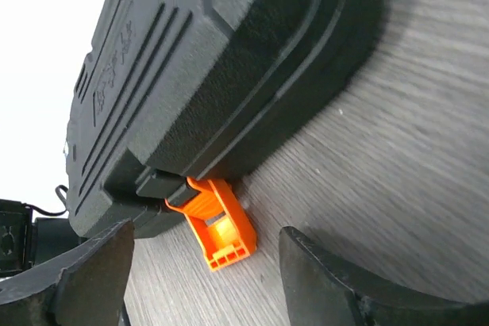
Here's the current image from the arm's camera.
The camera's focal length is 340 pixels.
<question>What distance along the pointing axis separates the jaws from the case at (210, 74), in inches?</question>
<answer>0.8 inches.</answer>
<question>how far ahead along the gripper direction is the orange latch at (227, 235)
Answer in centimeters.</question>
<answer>2.0 centimeters.</answer>
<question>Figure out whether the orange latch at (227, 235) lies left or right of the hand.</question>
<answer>Right.</answer>
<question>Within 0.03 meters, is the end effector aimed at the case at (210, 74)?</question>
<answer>No.</answer>
